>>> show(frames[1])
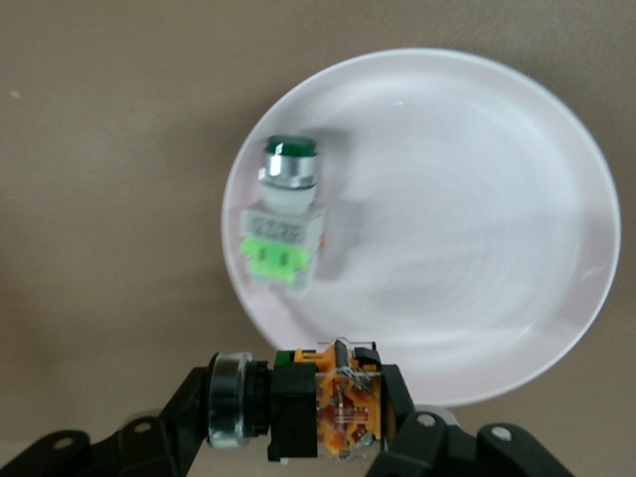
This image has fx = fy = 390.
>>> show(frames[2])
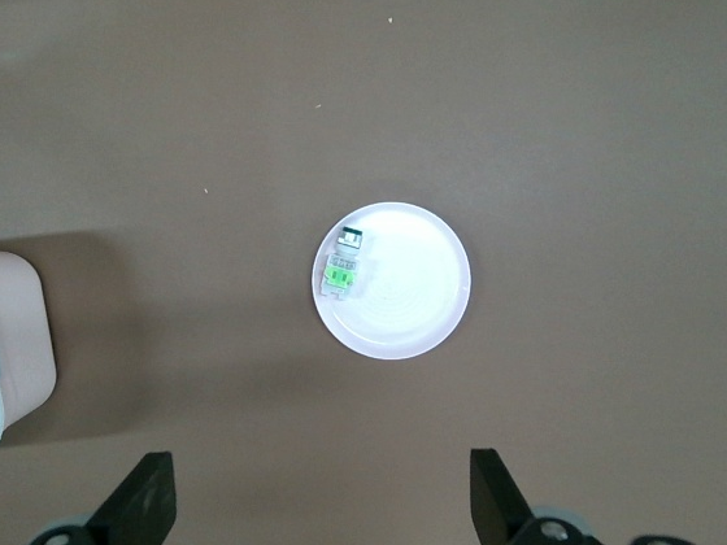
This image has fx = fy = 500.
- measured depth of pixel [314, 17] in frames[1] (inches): 6.9
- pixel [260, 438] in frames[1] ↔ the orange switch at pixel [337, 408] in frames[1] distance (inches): 7.2
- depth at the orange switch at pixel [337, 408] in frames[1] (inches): 5.4
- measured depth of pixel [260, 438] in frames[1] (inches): 11.4
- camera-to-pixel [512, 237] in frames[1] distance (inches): 7.3
